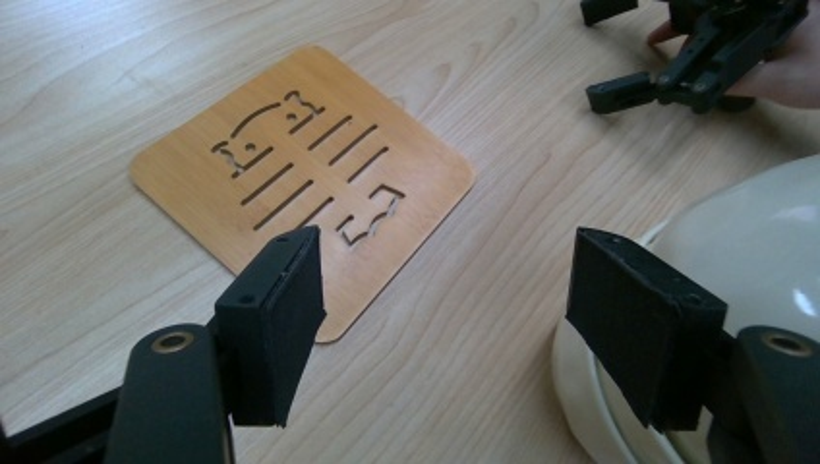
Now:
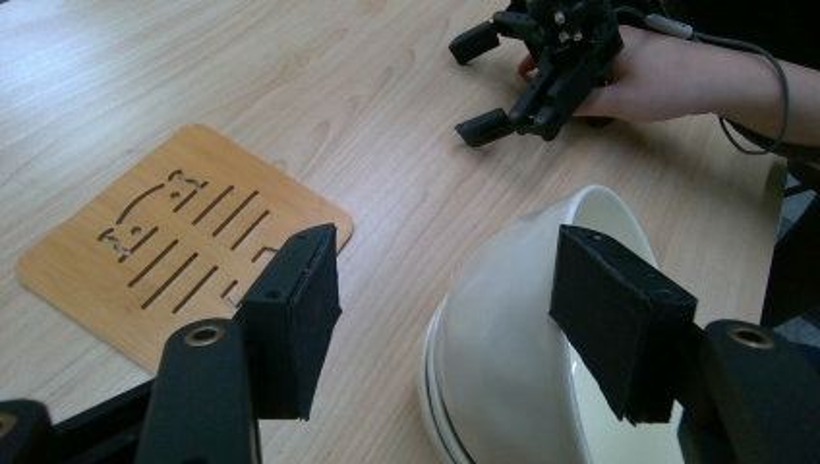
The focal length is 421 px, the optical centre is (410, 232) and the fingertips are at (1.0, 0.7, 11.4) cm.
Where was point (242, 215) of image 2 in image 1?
[360, 148]
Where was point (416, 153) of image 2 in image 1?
[540, 112]
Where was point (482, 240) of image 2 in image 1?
[606, 214]
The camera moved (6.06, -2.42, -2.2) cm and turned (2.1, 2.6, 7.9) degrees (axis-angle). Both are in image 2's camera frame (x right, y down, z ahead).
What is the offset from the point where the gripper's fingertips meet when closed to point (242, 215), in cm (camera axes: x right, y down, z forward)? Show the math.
Same point in image 1: (360, 148)
Lens distortion: small
Without the rotation = (360, 148) rotated by (-2.1, -2.6, -7.9) degrees = (331, 172)
Shift in x = 331 - 242 = 89 px
Pixels from centre = 331 - 410 = -79 px
Depth = (focal length * move right - pixels from centre * move ahead) / shift = (421 * 6.06 - (-79) * (-2.2)) / 89 = (2551.26 - 173.8) / 89 = 2377.46 / 89 = 26.7 cm
Right of the camera = (x - centre x) * depth / focal length = (242 - 410) * 26.7 / 421 = -10.7 cm
Down from the camera = (y - centre y) * depth / focal length = (215 - 232) * 26.7 / 421 = -1.1 cm
From the fingertips = (right, down, depth) - fingertips = (-10.7, -1.1, 26.7) - (1.0, 0.7, 11.4) = (-11.7, -1.8, 15.3) cm
Between the fingers? no
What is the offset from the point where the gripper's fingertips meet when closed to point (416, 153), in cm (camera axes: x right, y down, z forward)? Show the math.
Same point in image 1: (540, 112)
Lens distortion: small
Without the rotation = (540, 112) rotated by (-2.1, -2.6, -7.9) degrees = (502, 115)
Shift in x = 502 - 416 = 86 px
Pixels from centre = 502 - 410 = 92 px
Depth = (focal length * move right - pixels from centre * move ahead) / shift = (421 * 6.06 - 92 * (-2.2)) / 86 = (2551.26 - (-202.4)) / 86 = 2753.66 / 86 = 32.0 cm
Right of the camera = (x - centre x) * depth / focal length = (416 - 410) * 32.0 / 421 = 0.5 cm
Down from the camera = (y - centre y) * depth / focal length = (153 - 232) * 32.0 / 421 = -6.0 cm
From the fingertips = (right, down, depth) - fingertips = (0.5, -6.0, 32.0) - (1.0, 0.7, 11.4) = (-0.5, -6.7, 20.6) cm
Between the fingers? no
